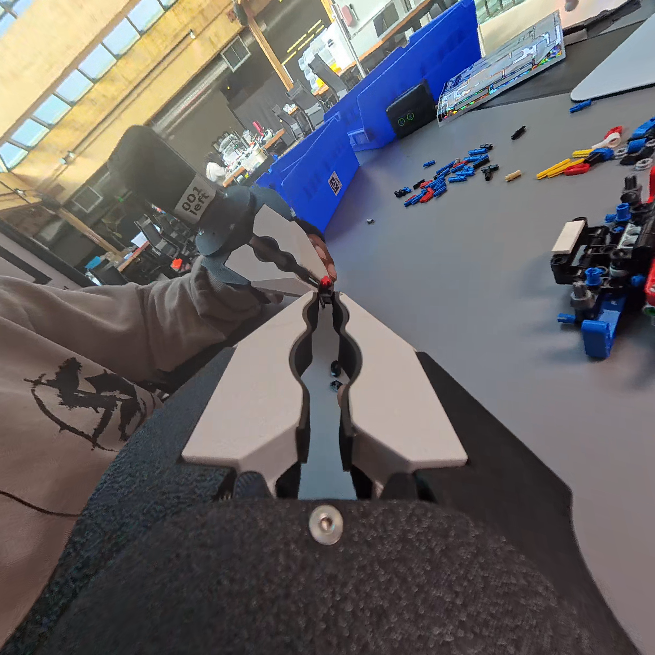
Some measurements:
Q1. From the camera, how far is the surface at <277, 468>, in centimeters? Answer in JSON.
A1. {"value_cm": 7.2}

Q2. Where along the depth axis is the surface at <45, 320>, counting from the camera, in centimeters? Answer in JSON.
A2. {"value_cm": 31.5}

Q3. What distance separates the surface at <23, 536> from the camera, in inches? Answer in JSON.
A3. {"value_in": 7.6}

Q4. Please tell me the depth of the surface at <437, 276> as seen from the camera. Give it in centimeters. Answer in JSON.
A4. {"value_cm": 24.6}

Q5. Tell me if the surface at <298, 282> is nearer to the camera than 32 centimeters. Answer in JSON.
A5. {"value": true}

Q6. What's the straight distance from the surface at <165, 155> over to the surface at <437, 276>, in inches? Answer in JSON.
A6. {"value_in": 9.2}

